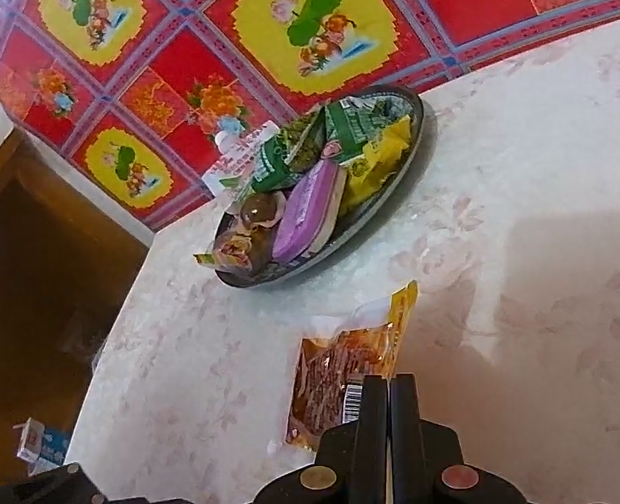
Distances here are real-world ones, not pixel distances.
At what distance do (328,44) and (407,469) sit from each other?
30.5 centimetres

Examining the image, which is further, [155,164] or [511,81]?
[155,164]

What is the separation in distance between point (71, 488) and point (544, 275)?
24.0 centimetres

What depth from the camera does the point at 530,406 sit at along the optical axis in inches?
5.06

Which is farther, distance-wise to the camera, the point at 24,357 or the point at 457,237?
the point at 24,357

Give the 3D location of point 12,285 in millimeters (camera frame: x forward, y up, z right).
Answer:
(724, -54, -576)

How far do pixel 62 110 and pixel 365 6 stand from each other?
1.159 feet

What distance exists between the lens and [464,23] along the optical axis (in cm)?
26.7

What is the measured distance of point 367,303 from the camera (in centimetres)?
21.1

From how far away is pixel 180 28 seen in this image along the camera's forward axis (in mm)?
329

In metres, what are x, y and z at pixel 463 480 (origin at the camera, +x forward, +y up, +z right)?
(0.073, -0.043, 0.027)

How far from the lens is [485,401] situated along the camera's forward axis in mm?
141

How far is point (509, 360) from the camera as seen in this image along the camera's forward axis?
144 mm

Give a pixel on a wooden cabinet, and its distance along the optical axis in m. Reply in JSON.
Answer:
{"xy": [24, 278], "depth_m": 0.725}

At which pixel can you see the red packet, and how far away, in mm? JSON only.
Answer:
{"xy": [332, 373], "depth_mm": 167}

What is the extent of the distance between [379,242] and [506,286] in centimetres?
8.3

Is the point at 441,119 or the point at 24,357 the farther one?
the point at 24,357

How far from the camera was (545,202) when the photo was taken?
17.2cm

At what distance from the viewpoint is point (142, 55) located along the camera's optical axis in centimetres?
35.9
